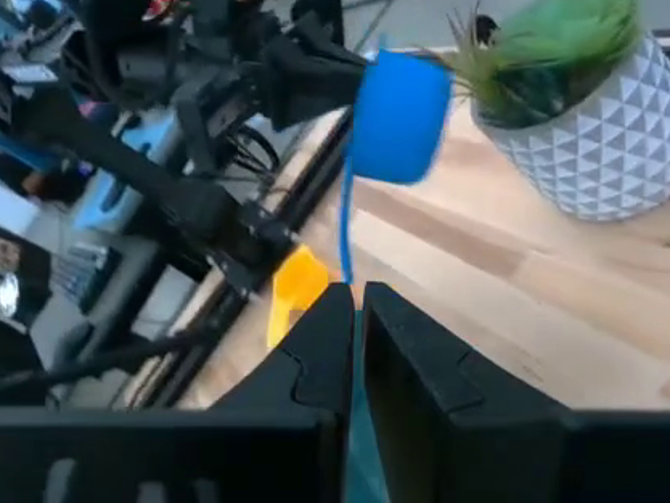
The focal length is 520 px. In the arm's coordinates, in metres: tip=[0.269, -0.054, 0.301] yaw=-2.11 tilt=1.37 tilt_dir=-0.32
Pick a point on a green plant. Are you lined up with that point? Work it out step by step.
Green plant: at (592, 103)
Spot straight below the gripper: below the image
Gap right in the image ≈ 0.071 m
Gap up in the image ≈ 0.243 m
Image right, in the arm's axes = (cos(yaw), sin(yaw)) = (cos(-2.11), sin(-2.11)) = (-0.513, -0.858)
Image up, in the arm's axes = (-sin(yaw), cos(yaw)) = (0.858, -0.513)
Move = gap right × image right + gap up × image up = 0.071 × (-0.513, -0.858) + 0.243 × (0.858, -0.513) = (0.172, -0.186) m
New position = tip + move = (0.269, -0.054) + (0.172, -0.186) = (0.441, -0.240) m
Length of the move = √(0.172² + (-0.186)²) = 0.253 m
Lined up (within 0.02 m)? 0.253 ≥ 0.02, so no
